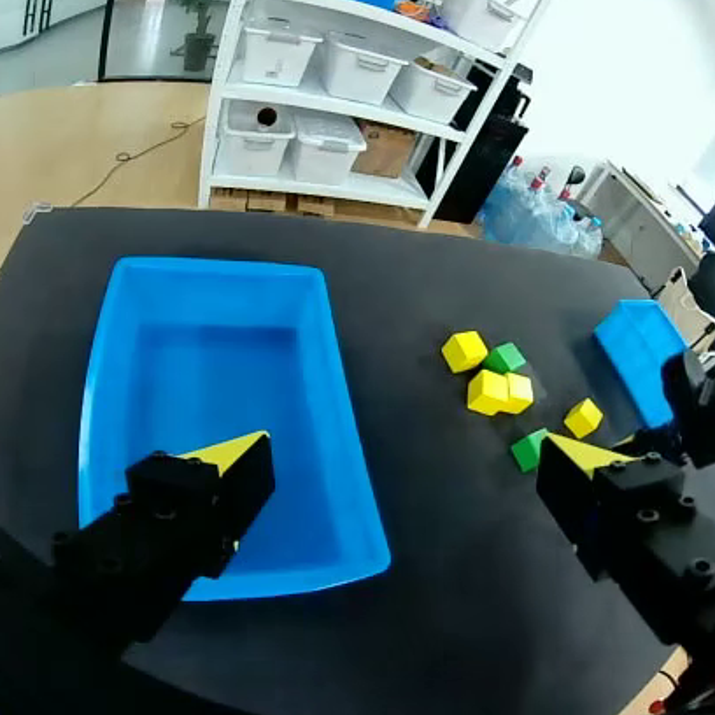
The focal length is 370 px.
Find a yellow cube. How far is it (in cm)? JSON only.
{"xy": [463, 349], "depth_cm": 36.4}
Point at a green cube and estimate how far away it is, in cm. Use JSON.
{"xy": [505, 358], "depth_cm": 37.7}
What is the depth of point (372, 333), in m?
0.368
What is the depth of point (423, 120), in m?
1.418
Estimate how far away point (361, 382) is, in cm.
32.5
